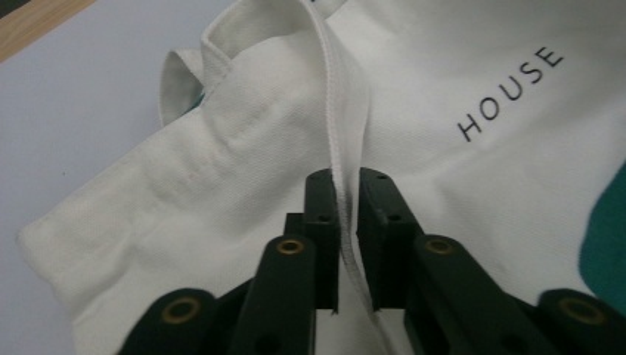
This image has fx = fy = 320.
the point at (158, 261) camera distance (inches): 6.5
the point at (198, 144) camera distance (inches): 6.6
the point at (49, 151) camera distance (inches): 8.3
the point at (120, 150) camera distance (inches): 8.3
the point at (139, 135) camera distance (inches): 8.4
